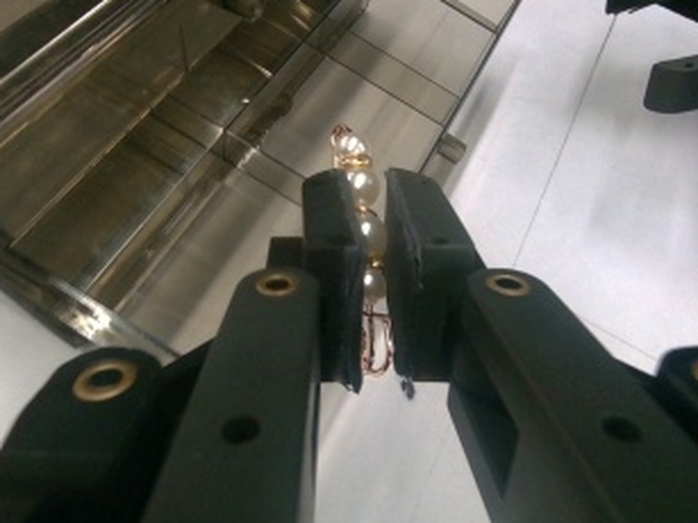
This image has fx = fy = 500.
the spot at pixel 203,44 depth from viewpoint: 153 millimeters.
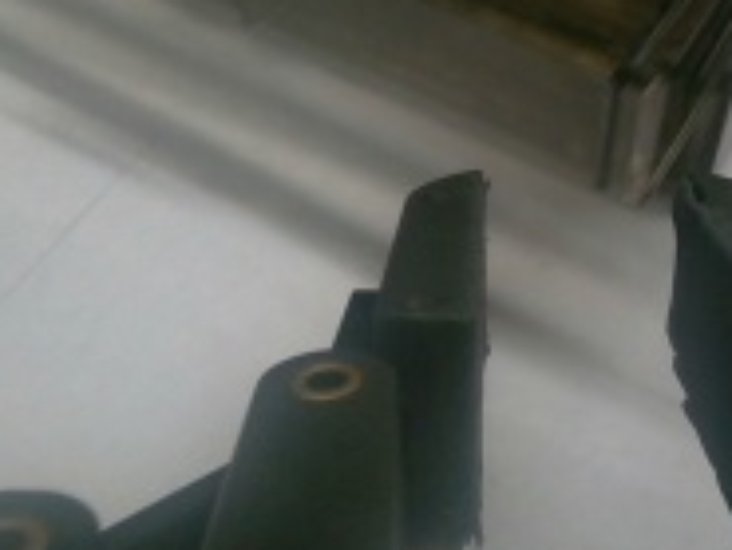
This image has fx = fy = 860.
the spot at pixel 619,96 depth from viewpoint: 93 millimeters.
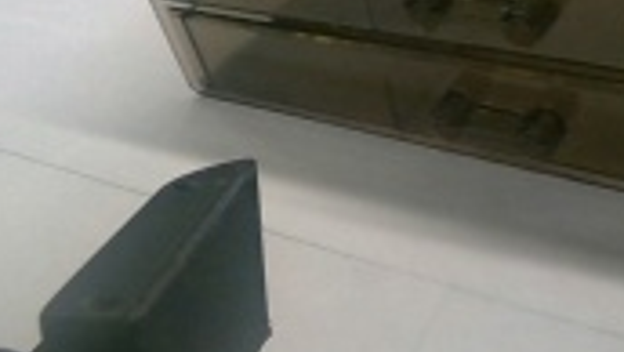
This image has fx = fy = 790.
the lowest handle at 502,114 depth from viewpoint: 196 millimeters.
